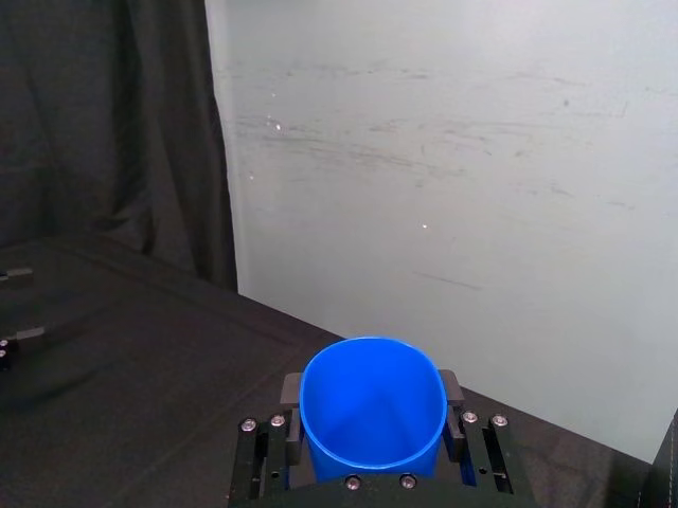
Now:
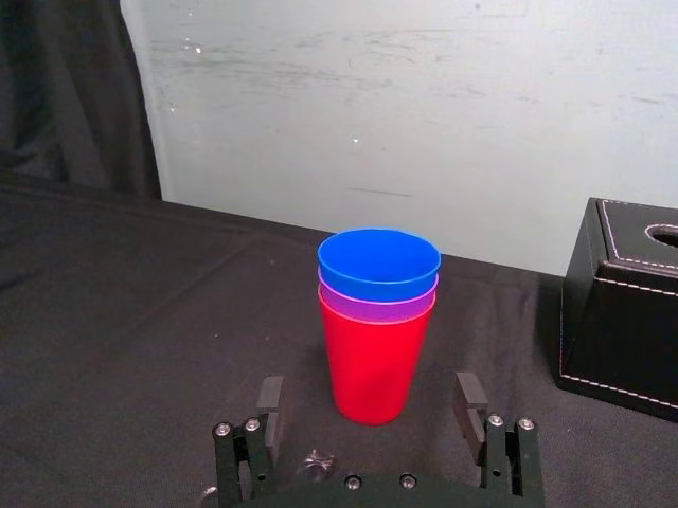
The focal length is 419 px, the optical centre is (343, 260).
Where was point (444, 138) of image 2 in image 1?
[521, 235]
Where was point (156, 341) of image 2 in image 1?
[169, 494]
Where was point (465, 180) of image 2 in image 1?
[543, 282]
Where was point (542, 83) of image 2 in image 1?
[642, 189]
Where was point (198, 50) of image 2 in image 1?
[278, 127]
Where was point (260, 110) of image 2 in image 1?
[331, 187]
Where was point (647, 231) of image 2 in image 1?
out of view
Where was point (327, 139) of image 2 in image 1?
[396, 221]
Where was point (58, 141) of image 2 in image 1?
[149, 206]
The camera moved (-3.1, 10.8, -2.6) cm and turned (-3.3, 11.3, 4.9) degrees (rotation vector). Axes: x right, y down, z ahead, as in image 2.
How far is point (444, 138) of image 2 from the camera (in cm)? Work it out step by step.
Match in image 1: (521, 235)
Lens distortion: small
Corrected for the turn = (521, 235) rotated by (3.3, -11.3, -4.9) degrees = (427, 202)
Disparity in y = 202 - 138 = 64 px
Pixels from centre = 202 - 260 = -58 px
Depth = (focal length × move down - pixels from centre × move ahead) / disparity = (419 × 10.8 - (-58) × (-2.6)) / 64 = (4525.2 - 150.8) / 64 = 4374.4 / 64 = 68.3 cm
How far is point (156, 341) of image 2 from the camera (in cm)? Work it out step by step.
Match in image 1: (169, 494)
Lens distortion: small
Corrected for the turn = (169, 494) rotated by (3.3, -11.3, -4.9) degrees = (92, 504)
Disparity in y = 504 - 341 = 163 px
Pixels from centre = 504 - 260 = 244 px
Depth = (focal length × move down - pixels from centre × move ahead) / disparity = (419 × 10.8 - 244 × (-2.6)) / 163 = (4525.2 - (-634.4)) / 163 = 5159.6 / 163 = 31.7 cm
